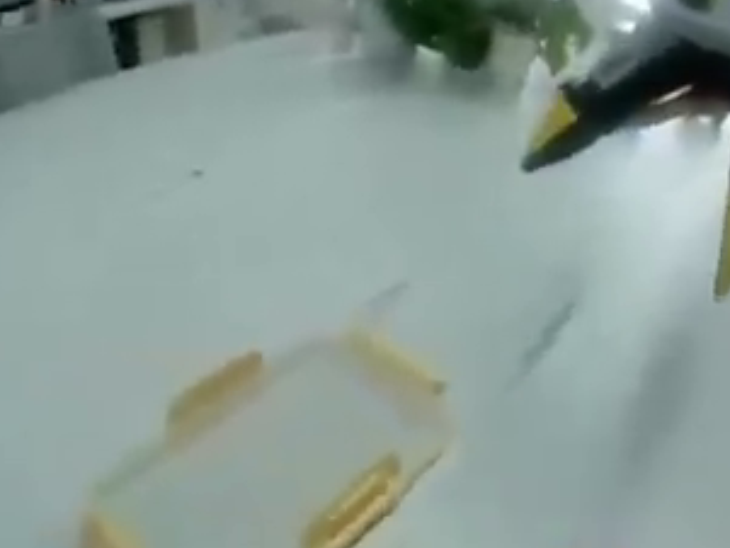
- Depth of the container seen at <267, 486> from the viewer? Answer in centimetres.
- It's roughly 23.3 centimetres from the lens.
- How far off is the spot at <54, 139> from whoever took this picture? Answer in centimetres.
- Roughly 62.6 centimetres from the viewpoint.
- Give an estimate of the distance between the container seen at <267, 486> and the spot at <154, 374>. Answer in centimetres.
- Close to 10.6 centimetres.
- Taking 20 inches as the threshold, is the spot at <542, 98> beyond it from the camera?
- yes
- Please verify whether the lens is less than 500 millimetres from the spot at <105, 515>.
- yes
